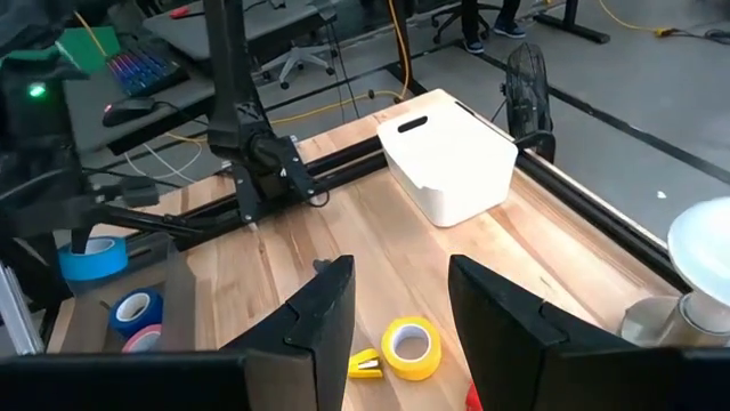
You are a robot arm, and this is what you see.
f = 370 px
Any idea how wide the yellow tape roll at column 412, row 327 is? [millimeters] about 61 mm
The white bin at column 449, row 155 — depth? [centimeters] about 55.1 cm
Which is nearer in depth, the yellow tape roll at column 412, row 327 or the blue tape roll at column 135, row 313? the yellow tape roll
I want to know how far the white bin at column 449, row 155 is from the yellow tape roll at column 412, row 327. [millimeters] about 267 mm
